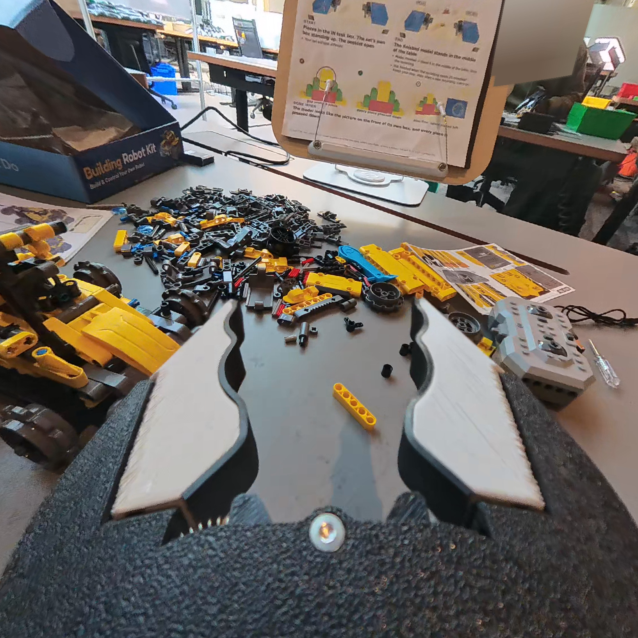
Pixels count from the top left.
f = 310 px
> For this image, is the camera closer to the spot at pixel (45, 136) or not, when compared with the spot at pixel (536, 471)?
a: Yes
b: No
b: No
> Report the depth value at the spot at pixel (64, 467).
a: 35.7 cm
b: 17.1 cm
b: 17.1 cm
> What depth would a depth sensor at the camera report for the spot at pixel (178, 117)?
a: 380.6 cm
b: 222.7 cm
a: 380.6 cm
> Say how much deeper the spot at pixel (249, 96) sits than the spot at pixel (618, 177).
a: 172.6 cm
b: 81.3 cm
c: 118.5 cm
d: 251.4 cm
c: 118.5 cm
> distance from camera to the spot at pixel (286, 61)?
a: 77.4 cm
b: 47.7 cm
b: 47.7 cm
